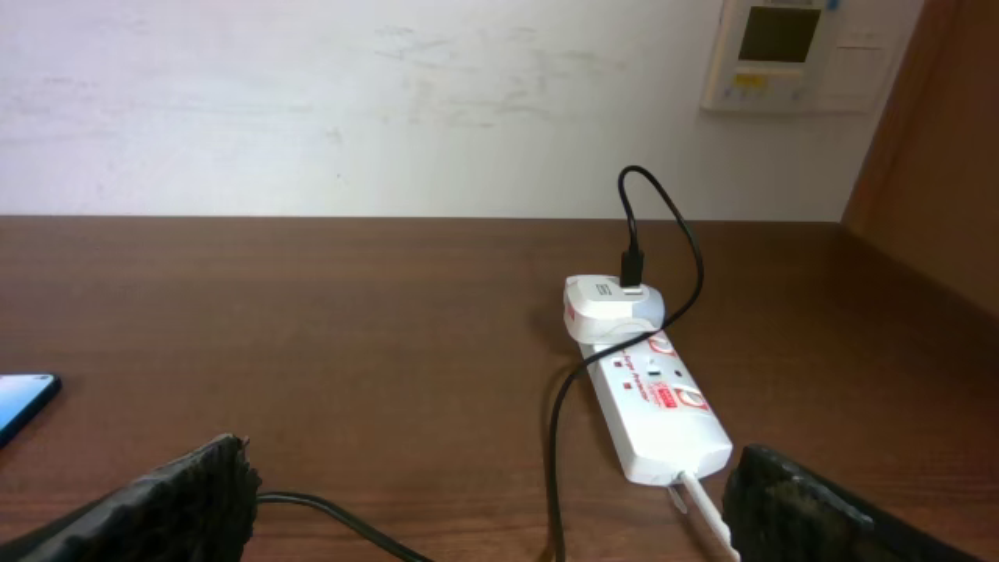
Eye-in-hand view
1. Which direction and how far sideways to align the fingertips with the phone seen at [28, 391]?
Roughly 0.302 m left.
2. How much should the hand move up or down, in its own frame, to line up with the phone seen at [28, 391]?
It's 0.129 m down in the gripper's frame.
